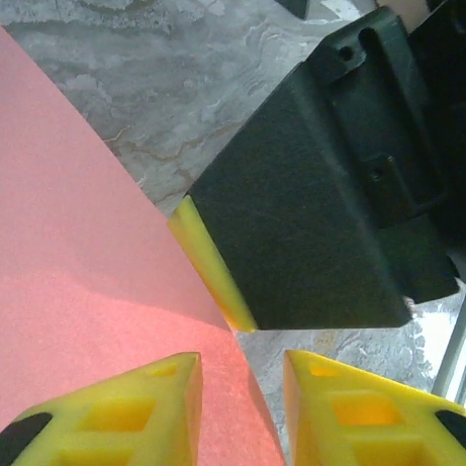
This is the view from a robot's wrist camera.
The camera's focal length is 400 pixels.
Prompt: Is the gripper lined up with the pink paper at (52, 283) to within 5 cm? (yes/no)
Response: no

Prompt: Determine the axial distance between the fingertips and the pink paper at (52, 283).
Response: 0.054 m

